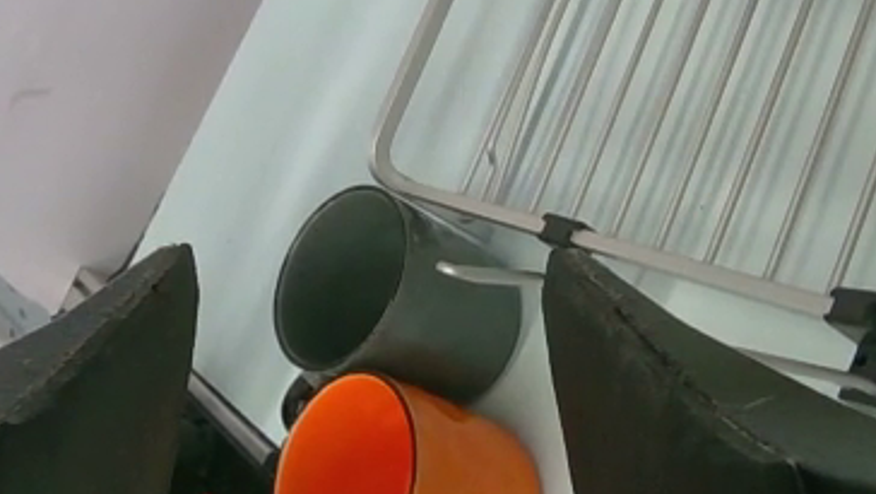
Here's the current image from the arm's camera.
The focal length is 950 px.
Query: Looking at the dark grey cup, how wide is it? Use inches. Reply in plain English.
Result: About 2.9 inches.
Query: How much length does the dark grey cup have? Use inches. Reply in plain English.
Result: It's about 4.7 inches long.
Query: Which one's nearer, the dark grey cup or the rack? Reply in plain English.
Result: The rack is the nearer one.
